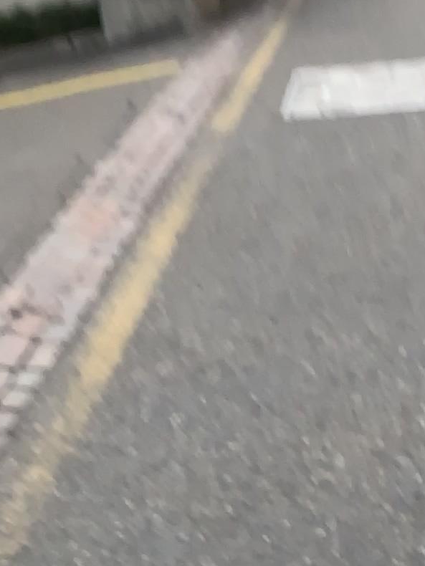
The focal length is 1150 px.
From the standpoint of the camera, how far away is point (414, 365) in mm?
3081

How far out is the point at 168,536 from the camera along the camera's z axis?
2.49 metres

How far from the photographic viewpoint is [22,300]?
3.83 meters

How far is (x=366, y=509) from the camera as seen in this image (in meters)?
2.49

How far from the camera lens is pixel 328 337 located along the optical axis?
10.8 feet

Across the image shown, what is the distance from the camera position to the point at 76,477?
9.03ft

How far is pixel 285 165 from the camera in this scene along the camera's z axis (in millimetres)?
4848

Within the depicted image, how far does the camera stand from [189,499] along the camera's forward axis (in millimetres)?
2612

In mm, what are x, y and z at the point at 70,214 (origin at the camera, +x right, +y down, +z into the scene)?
(-567, -275, 4602)

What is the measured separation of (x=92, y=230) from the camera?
440 cm
